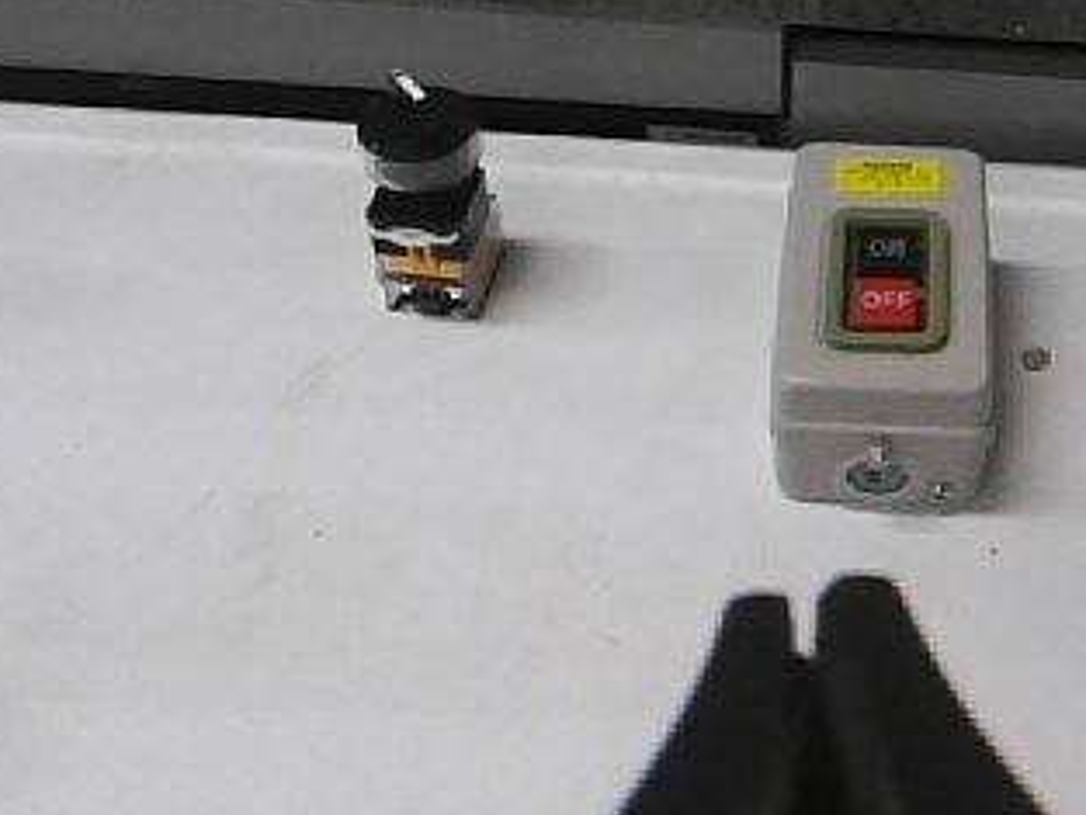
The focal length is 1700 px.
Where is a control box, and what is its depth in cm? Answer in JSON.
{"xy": [883, 362], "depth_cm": 44.3}
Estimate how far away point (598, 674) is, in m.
0.431
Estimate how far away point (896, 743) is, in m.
0.089
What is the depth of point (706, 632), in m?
0.441
